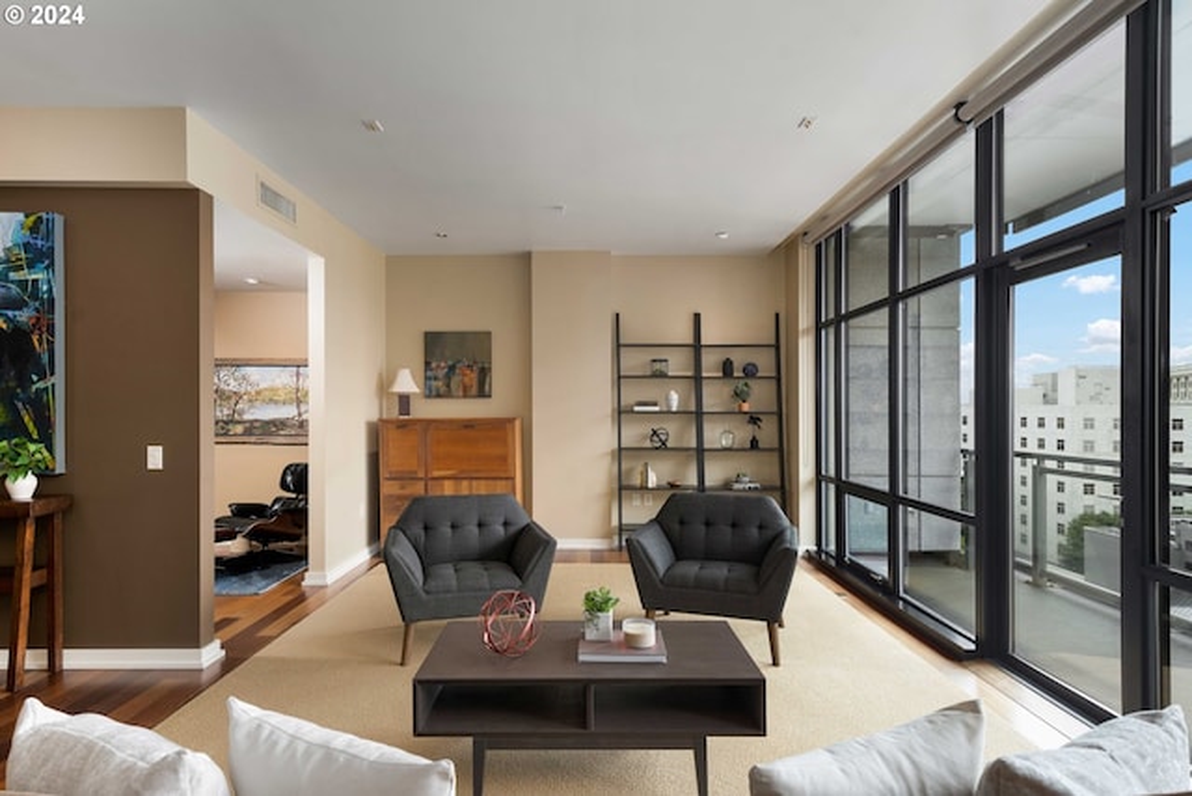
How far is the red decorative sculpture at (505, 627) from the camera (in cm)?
281.4
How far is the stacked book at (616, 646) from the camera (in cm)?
266.4
